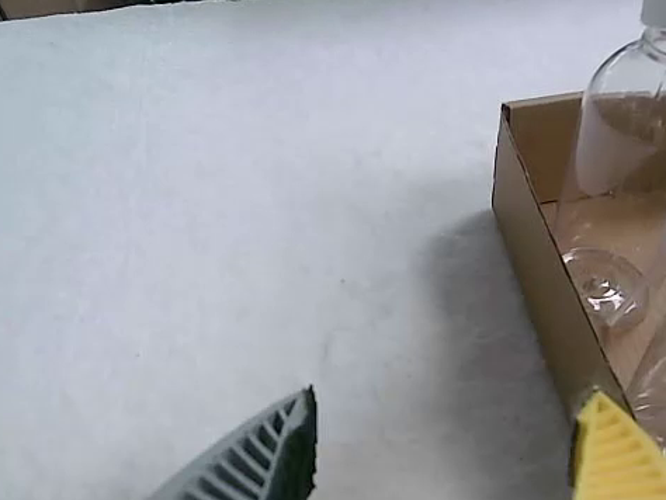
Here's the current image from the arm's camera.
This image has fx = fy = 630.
1. Which of the spot at pixel 101,228 and the spot at pixel 162,18 is the camera farther from?
spot at pixel 162,18
2. The spot at pixel 474,61: less than 0.5 m from camera? Write 1 for yes and 0 for no.
1
3. Between the spot at pixel 162,18 and the spot at pixel 122,392, what's the distance, in meters? Leave out the unit.
0.305
4. distance the spot at pixel 579,233 and the spot at pixel 658,489
In meters, please. Leave out the unit.
0.146
5. In this image, which is closer: the spot at pixel 122,392 or the spot at pixel 658,489?
spot at pixel 658,489
